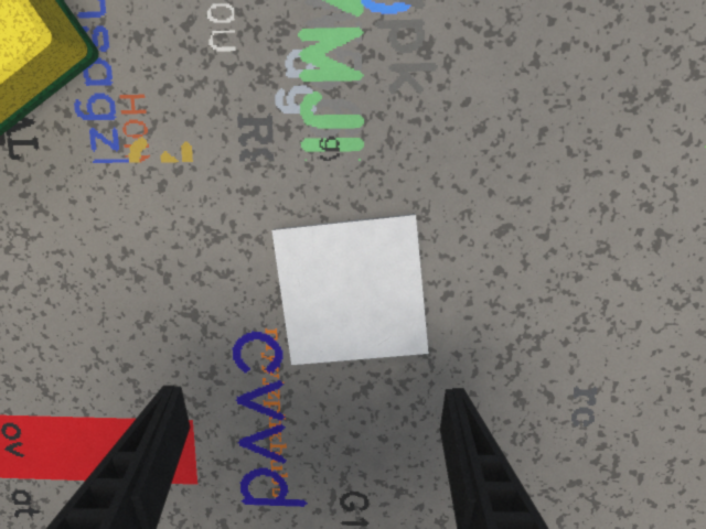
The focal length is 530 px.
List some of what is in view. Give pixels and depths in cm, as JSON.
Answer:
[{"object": "tile", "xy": [352, 289], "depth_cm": 18.3}]

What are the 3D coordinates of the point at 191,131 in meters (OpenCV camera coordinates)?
(-0.055, -0.046, 0.180)

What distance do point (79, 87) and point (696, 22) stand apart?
0.659 ft

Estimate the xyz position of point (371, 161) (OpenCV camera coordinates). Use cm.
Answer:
(0.6, -3.5, 17.8)

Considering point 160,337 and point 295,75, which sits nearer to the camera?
point 295,75

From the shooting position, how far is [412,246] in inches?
7.03

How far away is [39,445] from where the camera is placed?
0.209 m

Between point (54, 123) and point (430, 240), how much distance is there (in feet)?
0.449

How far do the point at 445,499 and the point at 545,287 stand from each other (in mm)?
90

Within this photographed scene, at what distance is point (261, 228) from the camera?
0.608ft

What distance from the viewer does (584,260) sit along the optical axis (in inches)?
7.09

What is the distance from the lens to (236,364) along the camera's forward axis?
0.644ft

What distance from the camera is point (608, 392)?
0.189 metres

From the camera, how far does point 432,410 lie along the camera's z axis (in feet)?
0.639

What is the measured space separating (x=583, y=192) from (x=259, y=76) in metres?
0.114

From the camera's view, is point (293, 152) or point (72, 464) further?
point (72, 464)

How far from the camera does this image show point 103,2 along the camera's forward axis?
0.570 feet
